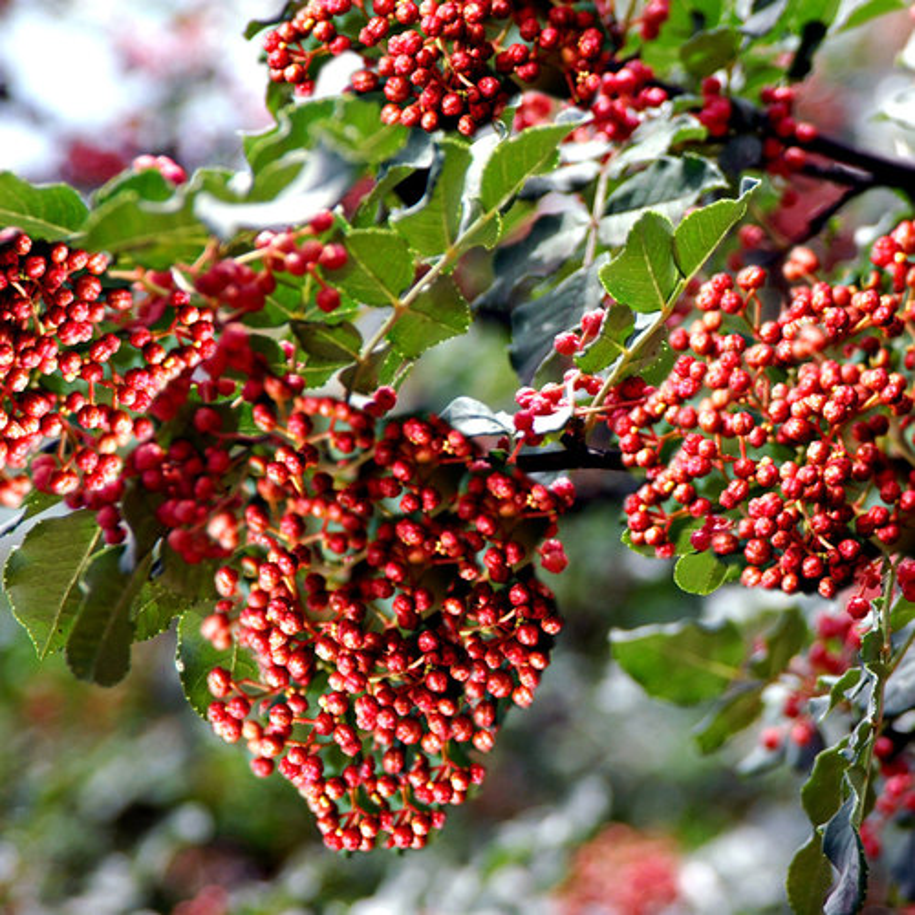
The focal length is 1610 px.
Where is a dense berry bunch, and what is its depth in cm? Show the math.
Position in the image: (379, 615)
Edge pixels: (368, 846), (390, 421)
Apparent size = sqrt((390 - 368)**2 + (846 - 421)**2) = 426 px
Actual size ~ 10.5 cm
Depth = focal length * actual size / apparent size = 1610 * 10.5 / 426 = 39.7 cm
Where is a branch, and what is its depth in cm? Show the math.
Position in the image: (570, 460)
Edge pixels: (515, 462), (621, 458)
Apparent size = sqrt((621 - 515)**2 + (462 - 458)**2) = 106 px
Actual size ~ 2.7 cm
Depth = focal length * actual size / apparent size = 1610 * 2.7 / 106 = 41.0 cm
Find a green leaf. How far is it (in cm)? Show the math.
Position in the image: (107, 619)
Edge pixels: (92, 681), (123, 548)
Apparent size = sqrt((123 - 92)**2 + (681 - 548)**2) = 137 px
Actual size ~ 3.2 cm
Depth = focal length * actual size / apparent size = 1610 * 3.2 / 137 = 37.6 cm
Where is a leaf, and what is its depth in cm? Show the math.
Position in the image: (279, 194)
Edge pixels: (204, 222), (352, 169)
Apparent size = sqrt((352 - 204)**2 + (222 - 169)**2) = 157 px
Actual size ~ 3.2 cm
Depth = focal length * actual size / apparent size = 1610 * 3.2 / 157 = 32.8 cm
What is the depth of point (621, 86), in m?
0.474
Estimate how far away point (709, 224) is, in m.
0.393
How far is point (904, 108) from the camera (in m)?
0.520
